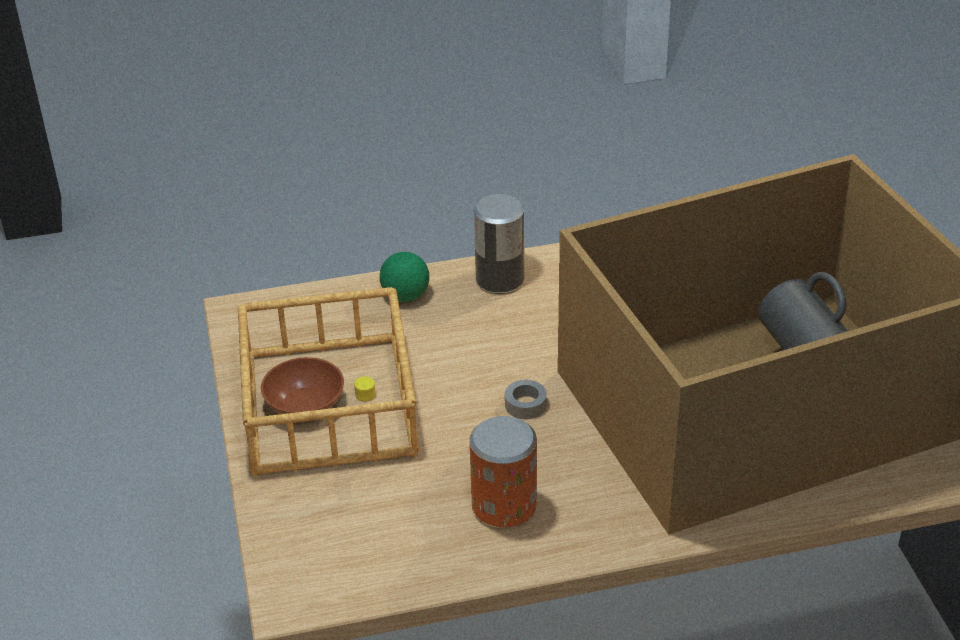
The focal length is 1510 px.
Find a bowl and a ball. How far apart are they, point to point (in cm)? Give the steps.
Bowl: pixel (302, 385), depth ≈ 188.4 cm
Ball: pixel (405, 275), depth ≈ 197.3 cm
Offset across the image ≈ 18.7 cm
Depth offset = 197.3 − 188.4 = 8.9 cm
Distance = √(offset across the image² + depth offset²) = √(18.7² + 8.9²) = 20.7 cm
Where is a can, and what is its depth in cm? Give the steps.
Position in the image: (503, 471)
Edge pixels: (503, 416), (503, 527)
Apparent size = 527 − 416 = 111 px
Real size ≈ 12.6 cm
Distance = focal length × real size ÷ apparent size = 1510 × 12.6 ÷ 111 = 171.4 cm
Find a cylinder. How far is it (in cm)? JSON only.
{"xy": [364, 388], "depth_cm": 185.5}
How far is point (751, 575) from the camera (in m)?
2.69
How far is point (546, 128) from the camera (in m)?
3.86
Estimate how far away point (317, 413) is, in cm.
172.5
